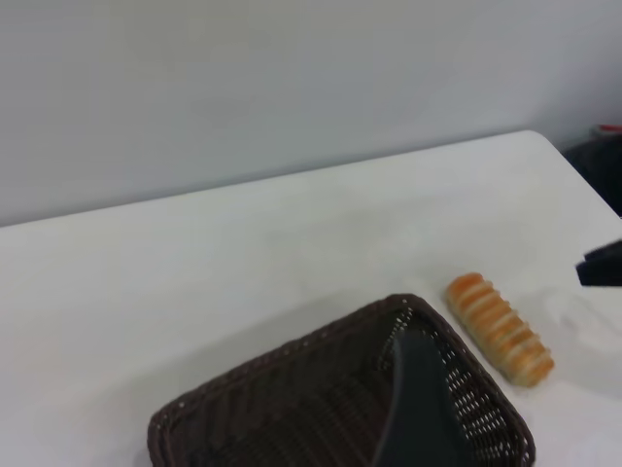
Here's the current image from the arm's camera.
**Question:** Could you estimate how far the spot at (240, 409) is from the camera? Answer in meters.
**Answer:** It's 0.521 meters away.

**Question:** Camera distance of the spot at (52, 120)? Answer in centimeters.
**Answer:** 58.3 centimeters from the camera.

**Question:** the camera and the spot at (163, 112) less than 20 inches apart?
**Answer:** nope

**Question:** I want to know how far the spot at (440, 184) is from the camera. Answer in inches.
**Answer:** 34.8 inches, roughly.

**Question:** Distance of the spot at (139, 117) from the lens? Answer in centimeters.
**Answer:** It's 62.4 centimeters away.

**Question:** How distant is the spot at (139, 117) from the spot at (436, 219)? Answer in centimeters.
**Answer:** Approximately 42.2 centimeters.

